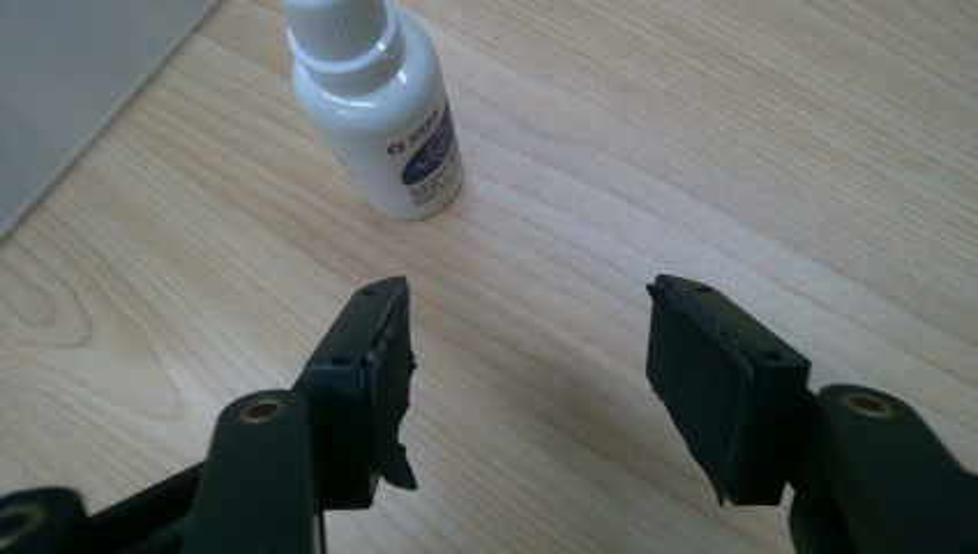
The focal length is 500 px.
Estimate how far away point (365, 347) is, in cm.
7.2
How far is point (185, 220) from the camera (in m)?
0.150
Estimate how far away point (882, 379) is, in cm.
12.9
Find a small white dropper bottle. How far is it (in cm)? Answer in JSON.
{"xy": [381, 109], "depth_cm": 9.8}
